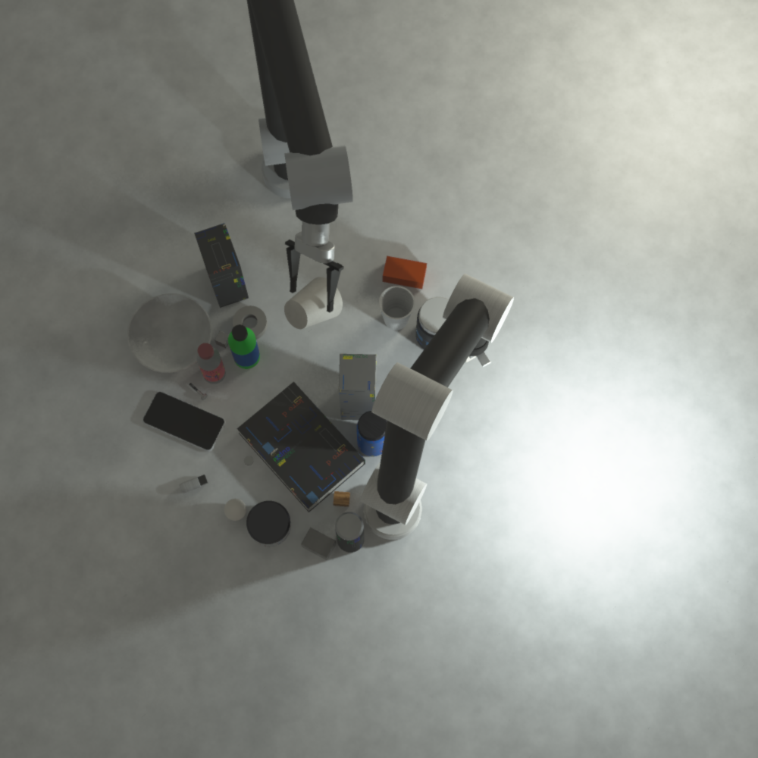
1. depth from camera for the block at pixel (404,272)
Use centimeters.
247 centimetres
2. depth from camera for the box at pixel (356,384)
Use centimeters.
222 centimetres
3. depth from camera for the can at pixel (268,523)
Use centimeters.
230 centimetres
4. depth from camera for the phone at pixel (184,421)
Use centimeters.
239 centimetres
5. depth from camera for the spot at pixel (527,237)
Use centimeters.
253 centimetres
6. depth from camera for the spot at pixel (601,112)
Use centimeters.
262 centimetres
